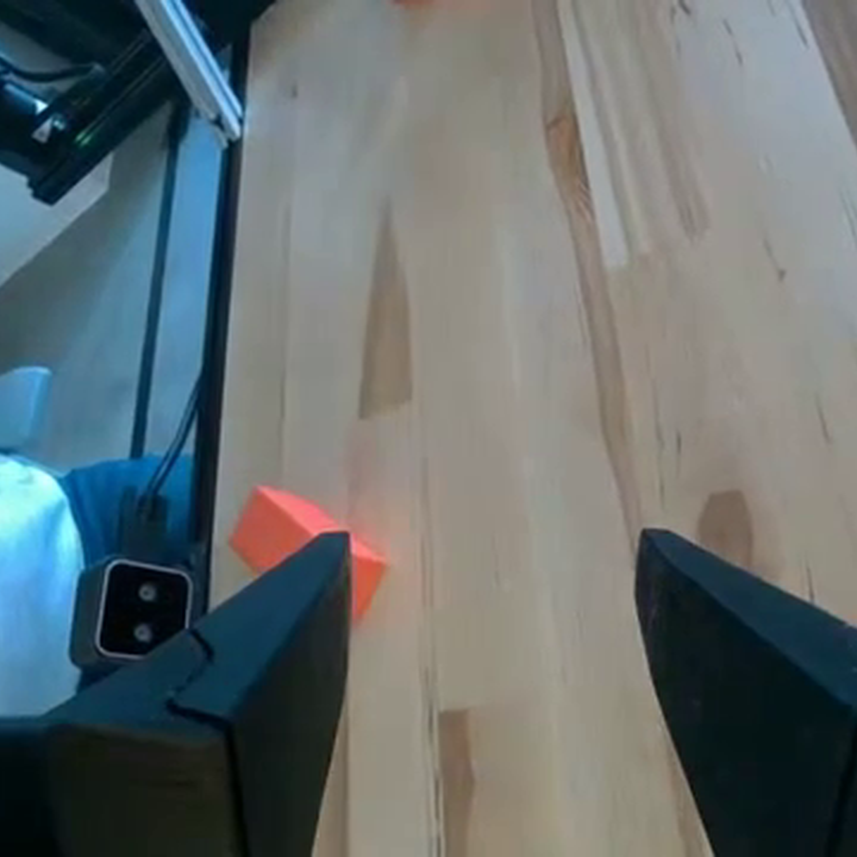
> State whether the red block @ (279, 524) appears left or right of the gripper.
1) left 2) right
1
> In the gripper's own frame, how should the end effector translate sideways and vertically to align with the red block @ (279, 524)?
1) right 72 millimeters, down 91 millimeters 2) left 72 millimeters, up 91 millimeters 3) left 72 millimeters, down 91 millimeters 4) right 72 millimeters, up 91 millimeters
3
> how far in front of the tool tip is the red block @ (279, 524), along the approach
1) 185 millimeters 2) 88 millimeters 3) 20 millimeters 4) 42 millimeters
1
